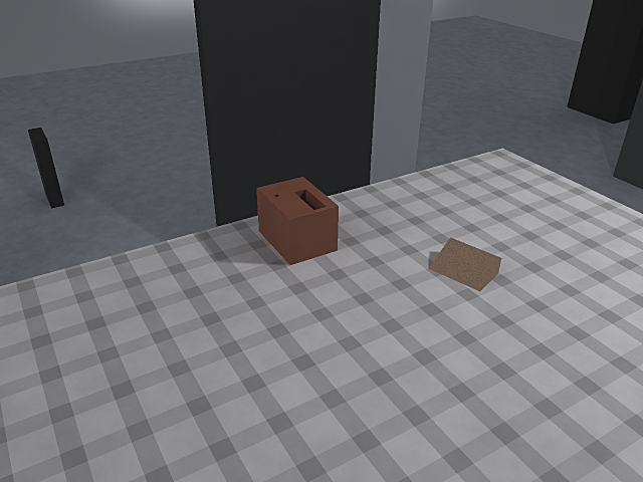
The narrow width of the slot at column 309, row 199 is 2 cm.
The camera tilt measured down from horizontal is 32°.
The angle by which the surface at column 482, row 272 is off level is 26°.
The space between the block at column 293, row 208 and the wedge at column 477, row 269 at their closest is 13 cm.
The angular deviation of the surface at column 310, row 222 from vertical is 0°.
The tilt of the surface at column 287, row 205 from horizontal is 0°.
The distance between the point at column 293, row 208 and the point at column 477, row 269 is 25 cm.
